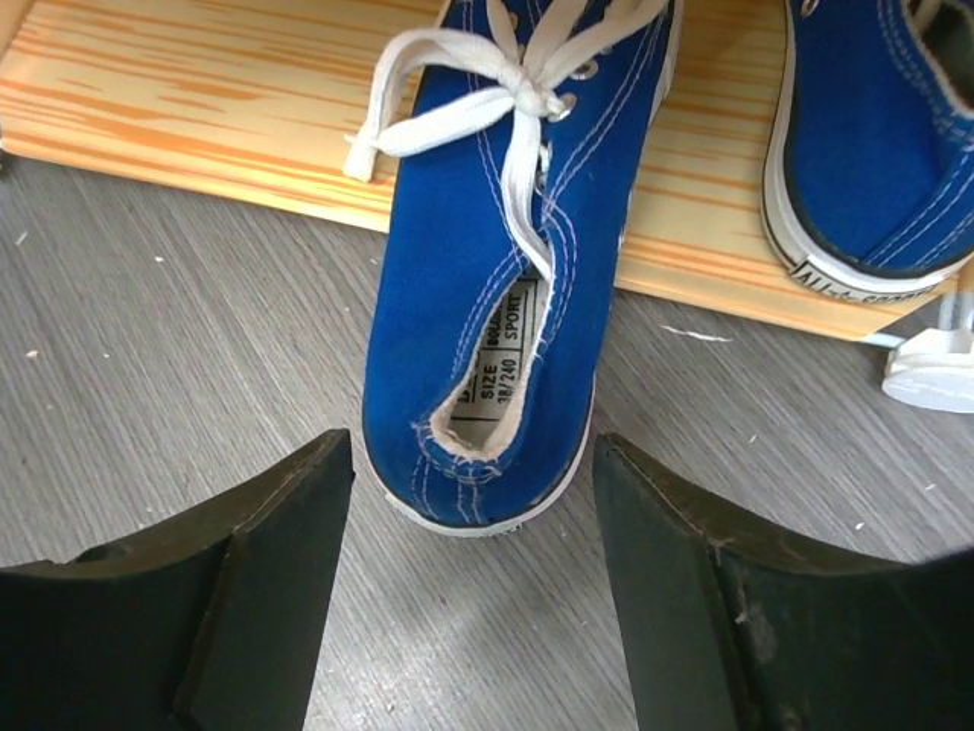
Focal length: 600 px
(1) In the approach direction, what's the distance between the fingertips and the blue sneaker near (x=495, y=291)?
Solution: about 4.1 cm
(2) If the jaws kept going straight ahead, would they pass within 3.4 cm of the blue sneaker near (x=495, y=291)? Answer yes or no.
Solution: yes
